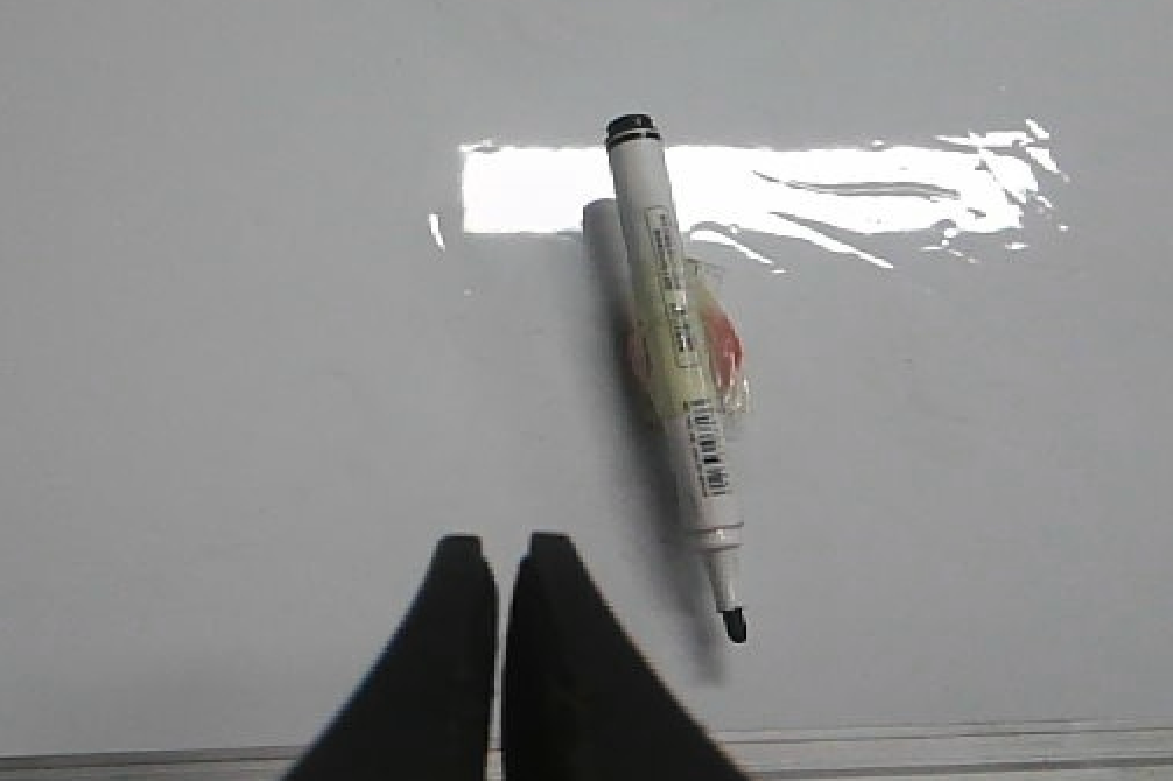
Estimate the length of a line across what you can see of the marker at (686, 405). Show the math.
Real span ≈ 13.7 cm
Endpoints: (626, 115), (736, 642)
Apparent span = sqrt((736 - 626)^2 + (642 - 115)^2) = 538 px
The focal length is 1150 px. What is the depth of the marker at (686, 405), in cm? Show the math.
Depth = focal length * real span / apparent span = 1150 * 13.7 / 538 = 29.3 cm
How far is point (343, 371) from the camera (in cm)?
30.6
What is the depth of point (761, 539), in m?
0.300
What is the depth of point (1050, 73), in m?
0.363
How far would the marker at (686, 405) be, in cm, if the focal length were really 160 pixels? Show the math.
Depth = focal length * real span / apparent span = 160 * 13.7 / 538 = 4.1 cm
